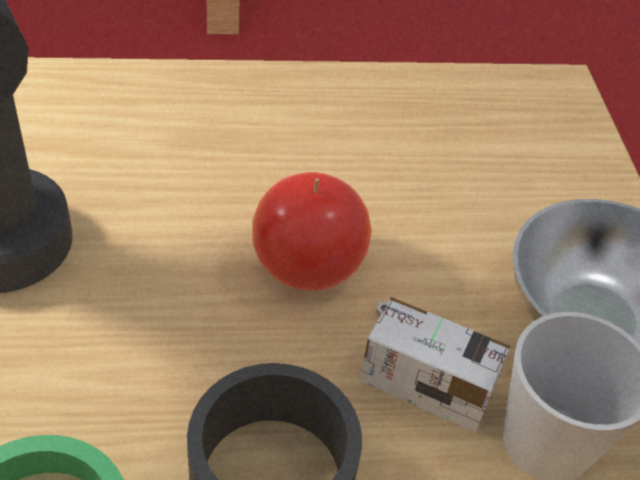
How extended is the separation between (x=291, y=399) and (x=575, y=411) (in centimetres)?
17.3

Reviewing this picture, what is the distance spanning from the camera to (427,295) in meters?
0.60

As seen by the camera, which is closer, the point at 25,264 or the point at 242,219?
the point at 25,264

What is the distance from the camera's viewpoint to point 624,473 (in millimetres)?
521

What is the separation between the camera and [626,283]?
0.61 metres

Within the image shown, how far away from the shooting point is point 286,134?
703mm

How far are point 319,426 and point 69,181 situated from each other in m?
0.27

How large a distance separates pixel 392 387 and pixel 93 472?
18.0 cm

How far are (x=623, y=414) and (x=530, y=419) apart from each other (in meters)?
0.06

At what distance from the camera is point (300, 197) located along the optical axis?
0.56m

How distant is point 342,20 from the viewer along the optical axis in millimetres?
2151

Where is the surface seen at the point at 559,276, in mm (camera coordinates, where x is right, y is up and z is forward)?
(165, -25, 615)

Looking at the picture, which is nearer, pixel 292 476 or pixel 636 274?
pixel 292 476

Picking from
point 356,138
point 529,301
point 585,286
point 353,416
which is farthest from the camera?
point 356,138

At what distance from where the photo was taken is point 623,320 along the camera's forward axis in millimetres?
595

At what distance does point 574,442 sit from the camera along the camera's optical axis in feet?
1.52

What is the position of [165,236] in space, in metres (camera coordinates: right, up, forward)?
(-0.107, 0.002, 0.620)
